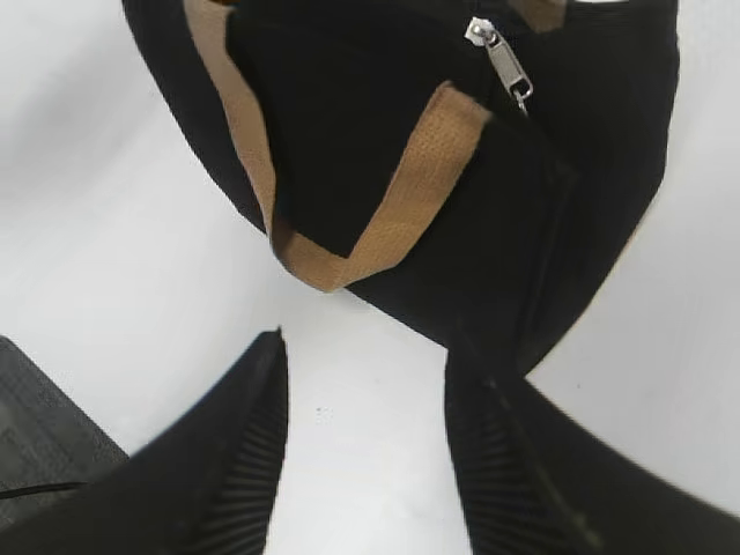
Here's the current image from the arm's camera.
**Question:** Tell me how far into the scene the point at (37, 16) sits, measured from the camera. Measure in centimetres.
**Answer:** 56.2 cm.

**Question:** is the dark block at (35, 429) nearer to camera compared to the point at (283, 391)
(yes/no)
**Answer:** No.

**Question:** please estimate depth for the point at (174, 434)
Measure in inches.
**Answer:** 3.1 in.

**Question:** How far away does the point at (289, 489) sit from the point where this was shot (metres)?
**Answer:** 0.369 m.

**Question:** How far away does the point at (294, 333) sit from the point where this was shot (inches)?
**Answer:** 15.8 in.

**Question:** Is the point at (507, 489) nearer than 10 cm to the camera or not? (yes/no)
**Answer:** Yes.

